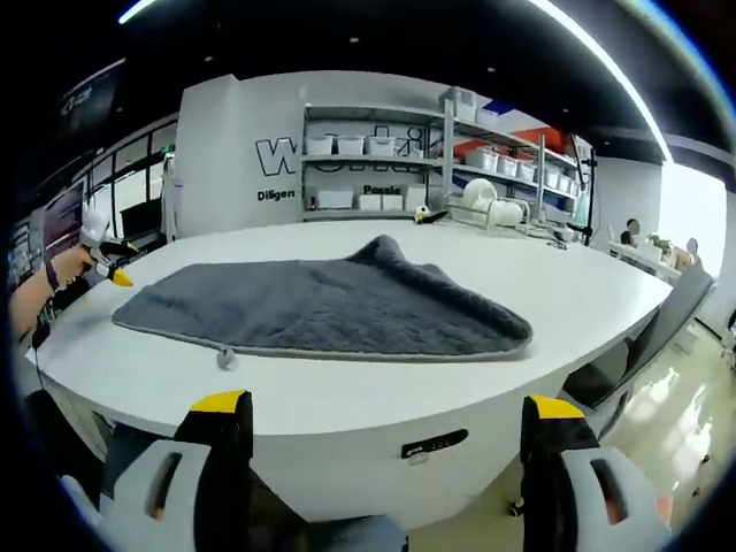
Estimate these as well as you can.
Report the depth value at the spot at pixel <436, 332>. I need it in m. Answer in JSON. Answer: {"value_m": 0.283}
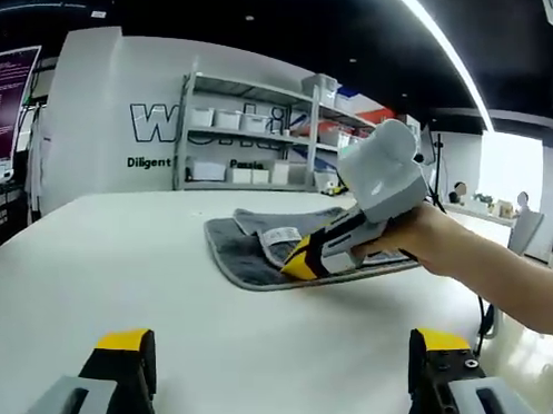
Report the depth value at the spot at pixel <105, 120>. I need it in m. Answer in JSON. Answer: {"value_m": 2.011}
